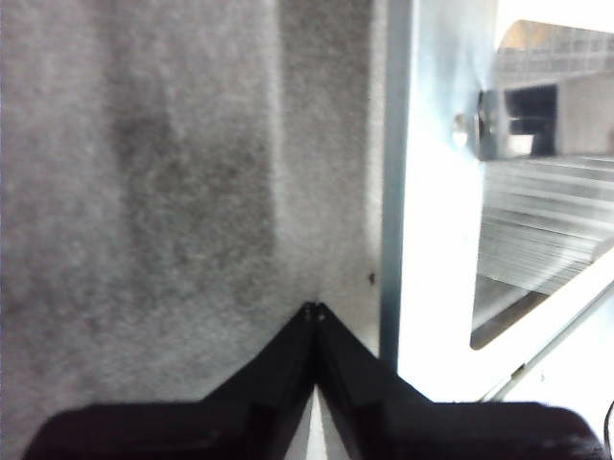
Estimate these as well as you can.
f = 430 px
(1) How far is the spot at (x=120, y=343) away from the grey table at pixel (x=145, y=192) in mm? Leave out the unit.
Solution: 35
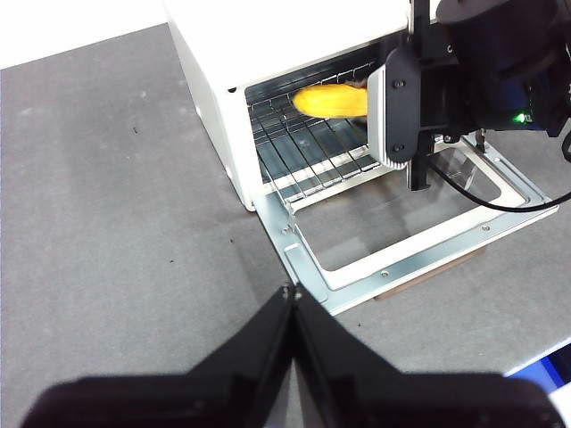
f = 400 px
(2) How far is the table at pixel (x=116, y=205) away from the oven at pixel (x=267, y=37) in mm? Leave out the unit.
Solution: 305
